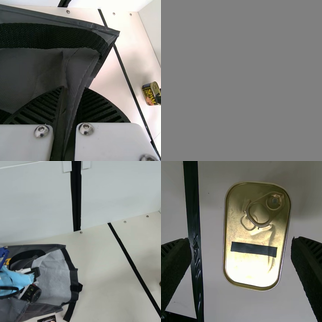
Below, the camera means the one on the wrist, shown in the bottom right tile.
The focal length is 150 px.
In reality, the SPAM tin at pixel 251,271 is 6 cm wide.
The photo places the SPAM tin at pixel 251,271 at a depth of 14 cm.
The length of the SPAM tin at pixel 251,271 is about 10 cm.
